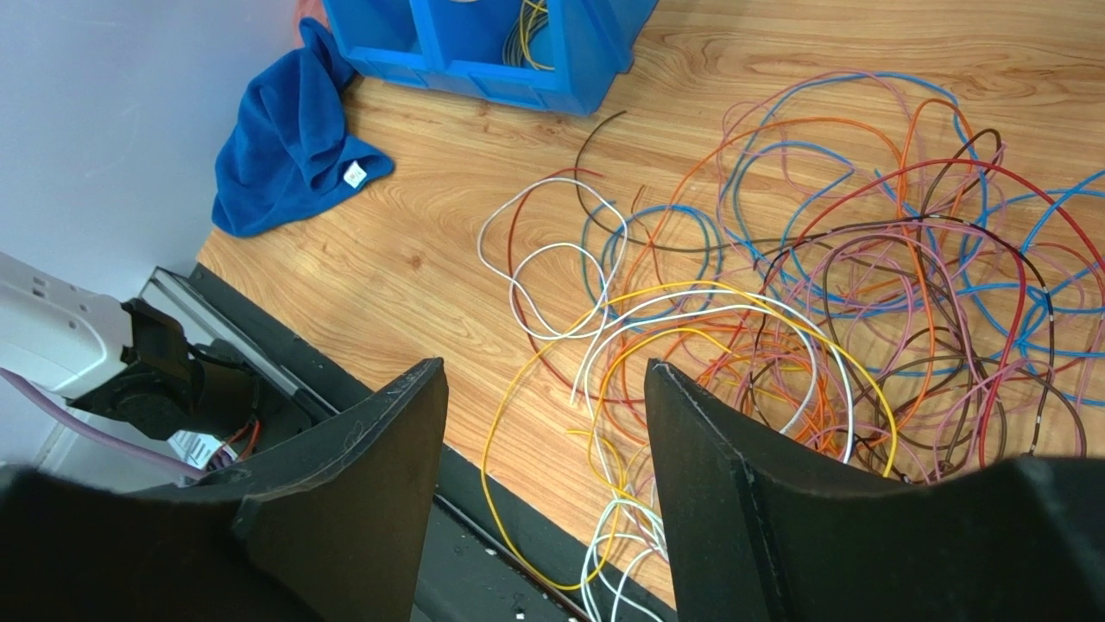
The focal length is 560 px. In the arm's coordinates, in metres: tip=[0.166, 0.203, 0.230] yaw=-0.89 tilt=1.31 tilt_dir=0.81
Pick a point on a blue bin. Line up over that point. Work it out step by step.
Blue bin: at (424, 44)
Where the gripper would land: (709, 468)
Offset right in the image ≈ -0.189 m
Offset up in the image ≈ 0.362 m
Image right, in the arm's axes = (cos(yaw), sin(yaw)) = (cos(-0.89), sin(-0.89)) = (0.629, -0.777)
Image up, in the arm's axes = (-sin(yaw), cos(yaw)) = (0.777, 0.629)
Move = offset right × image right + offset up × image up = -0.189 × (0.629, -0.777) + 0.362 × (0.777, 0.629) = (0.162, 0.375) m
New position = tip + move = (0.166, 0.203) + (0.162, 0.375) = (0.328, 0.578) m
Distance to move = √(0.162² + 0.375²) = 0.408 m
Already lined up (within 0.02 m)? 0.408 ≥ 0.02, so no
